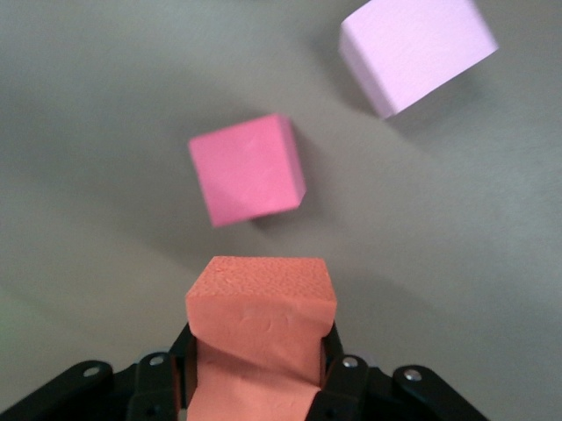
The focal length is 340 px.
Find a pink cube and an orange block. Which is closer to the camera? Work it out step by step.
Pink cube: at (247, 162), depth ≈ 21.4 cm
Orange block: at (262, 311), depth ≈ 12.9 cm
Depths: 12.9 < 21.4
Closer: orange block
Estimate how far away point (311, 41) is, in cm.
24.8
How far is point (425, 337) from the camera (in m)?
0.285
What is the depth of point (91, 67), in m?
0.276
